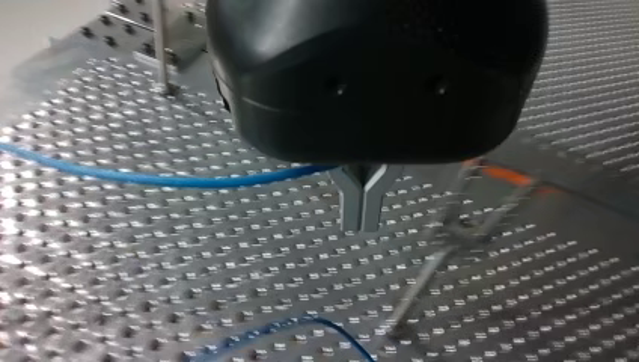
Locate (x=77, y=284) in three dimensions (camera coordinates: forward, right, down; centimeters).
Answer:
(30.2, -16.2, 5.9)

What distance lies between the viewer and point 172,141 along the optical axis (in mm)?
409

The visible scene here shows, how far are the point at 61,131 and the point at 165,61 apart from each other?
0.358 ft

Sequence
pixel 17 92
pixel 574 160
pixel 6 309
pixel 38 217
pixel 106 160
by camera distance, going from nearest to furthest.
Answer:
pixel 6 309 → pixel 38 217 → pixel 106 160 → pixel 17 92 → pixel 574 160

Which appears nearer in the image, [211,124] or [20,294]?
[20,294]

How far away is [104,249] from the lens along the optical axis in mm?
324

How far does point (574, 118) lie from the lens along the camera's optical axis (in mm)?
549

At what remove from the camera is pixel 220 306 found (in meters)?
0.310

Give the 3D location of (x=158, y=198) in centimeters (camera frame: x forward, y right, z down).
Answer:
(36.2, -13.1, 0.2)

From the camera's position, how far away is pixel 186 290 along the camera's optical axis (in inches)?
12.25

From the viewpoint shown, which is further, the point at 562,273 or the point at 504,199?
the point at 504,199

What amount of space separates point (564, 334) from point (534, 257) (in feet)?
0.231

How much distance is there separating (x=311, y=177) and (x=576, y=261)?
9.61 inches

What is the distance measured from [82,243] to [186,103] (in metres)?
0.175

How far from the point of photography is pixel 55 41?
1.550ft

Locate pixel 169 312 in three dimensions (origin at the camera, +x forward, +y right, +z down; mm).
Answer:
(299, -101, 77)

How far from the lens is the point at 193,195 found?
0.367 metres

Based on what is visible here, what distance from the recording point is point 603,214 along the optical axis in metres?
0.450

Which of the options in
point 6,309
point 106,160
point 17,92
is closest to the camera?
point 6,309

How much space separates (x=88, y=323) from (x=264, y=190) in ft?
0.523

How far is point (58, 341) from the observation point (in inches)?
10.94

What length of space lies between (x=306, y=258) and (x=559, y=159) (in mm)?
317

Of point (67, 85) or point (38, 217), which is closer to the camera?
point (38, 217)
